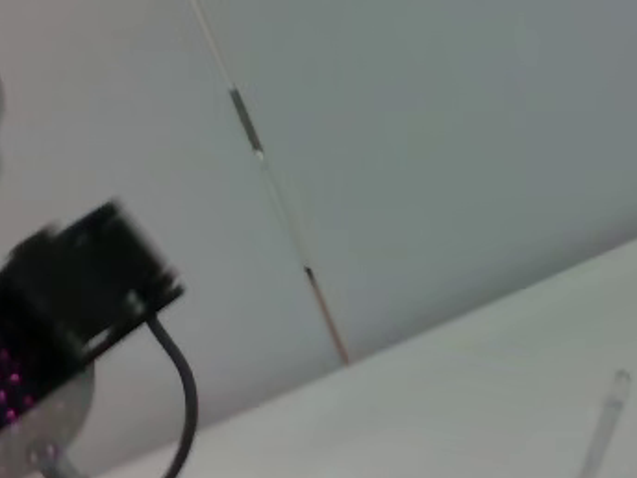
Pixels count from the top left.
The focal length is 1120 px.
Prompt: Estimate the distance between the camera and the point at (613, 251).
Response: 77.9 centimeters

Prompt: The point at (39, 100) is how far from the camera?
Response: 70.2 centimeters

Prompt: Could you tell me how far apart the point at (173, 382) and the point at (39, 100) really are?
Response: 20.3 centimeters

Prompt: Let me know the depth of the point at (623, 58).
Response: 75.4 centimeters

